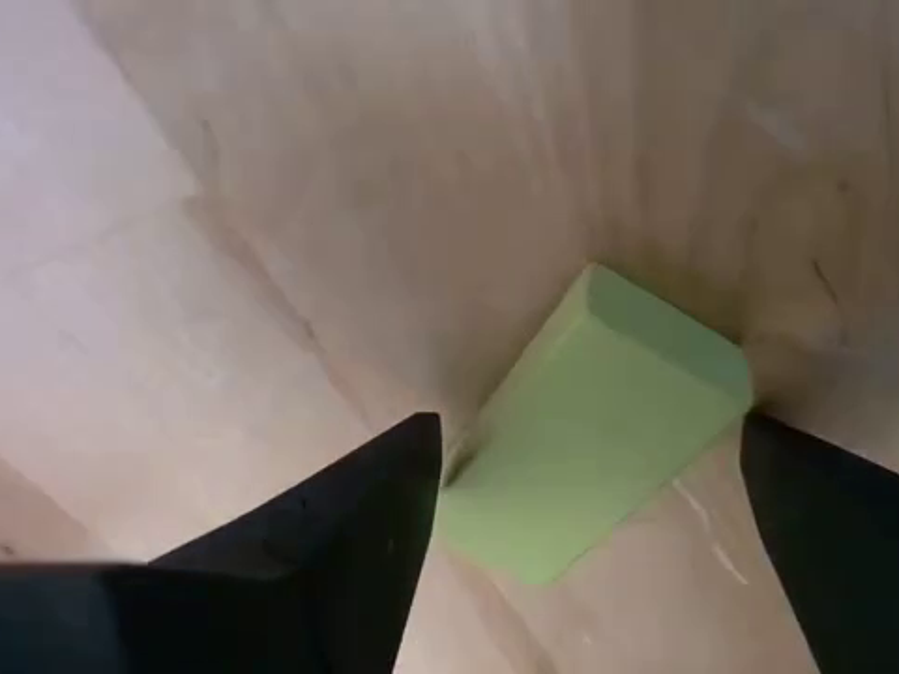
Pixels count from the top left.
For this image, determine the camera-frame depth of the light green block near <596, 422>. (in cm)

9.6

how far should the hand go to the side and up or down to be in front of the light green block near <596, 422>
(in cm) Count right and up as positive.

(-0.2, +1.1)

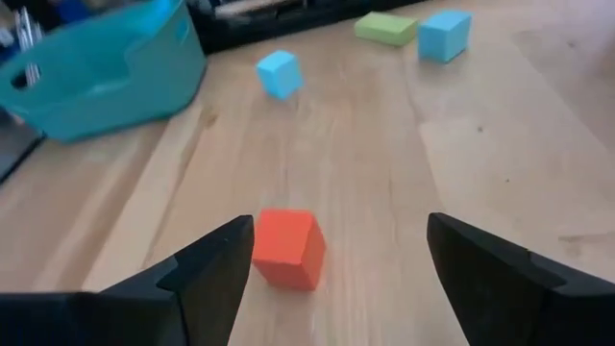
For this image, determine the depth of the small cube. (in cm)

15.0

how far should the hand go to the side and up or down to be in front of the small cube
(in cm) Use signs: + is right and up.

(-2.1, -3.0)

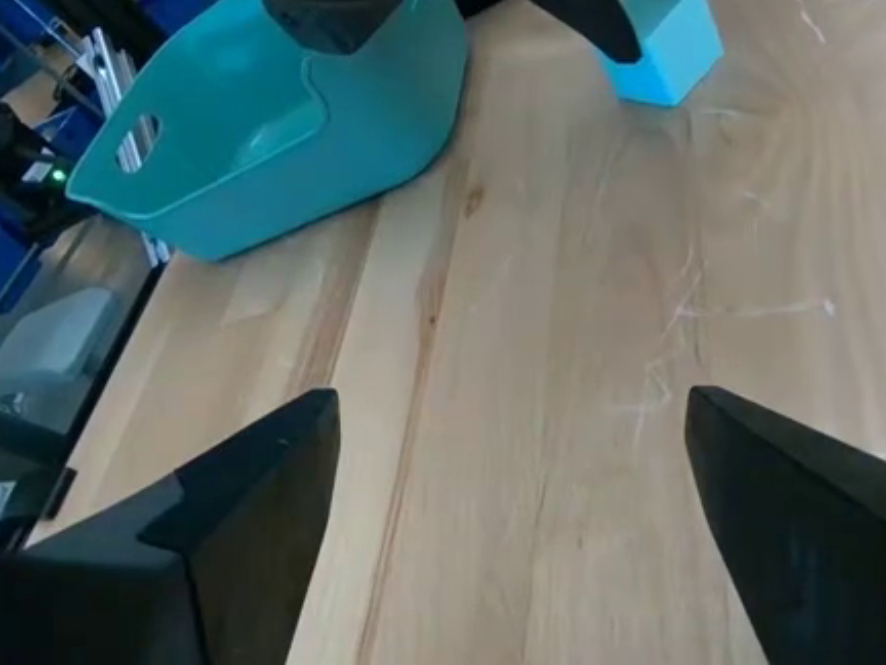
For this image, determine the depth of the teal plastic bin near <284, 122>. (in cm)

42.8

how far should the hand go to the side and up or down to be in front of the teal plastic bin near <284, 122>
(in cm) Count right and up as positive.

(-11.8, +1.1)

